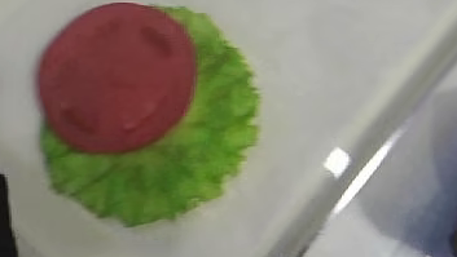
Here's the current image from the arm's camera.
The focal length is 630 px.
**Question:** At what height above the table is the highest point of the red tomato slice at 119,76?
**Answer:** about 3.3 centimeters

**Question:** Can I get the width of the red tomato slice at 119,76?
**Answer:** about 8.1 centimeters

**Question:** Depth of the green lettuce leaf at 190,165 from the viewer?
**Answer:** about 32.1 centimeters

